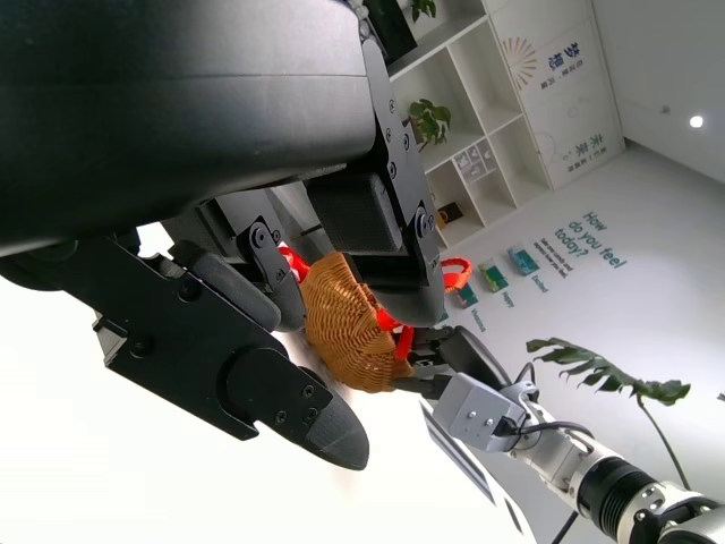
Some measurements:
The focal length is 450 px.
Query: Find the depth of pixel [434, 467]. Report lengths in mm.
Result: Maybe 785 millimetres.
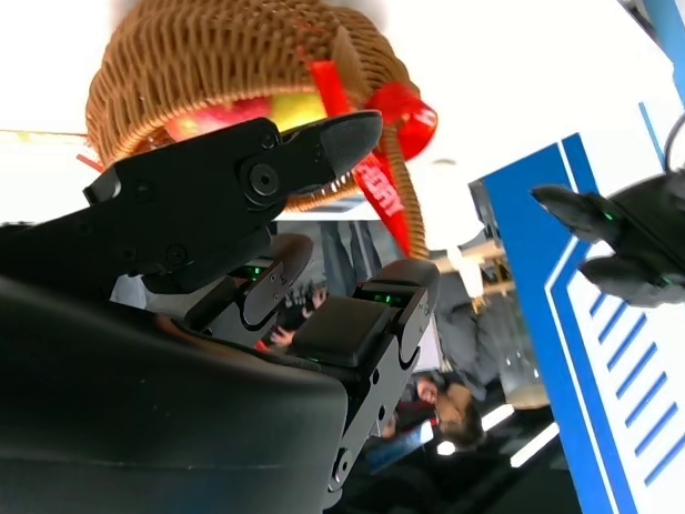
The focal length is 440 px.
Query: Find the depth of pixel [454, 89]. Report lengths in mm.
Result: Maybe 444 millimetres.
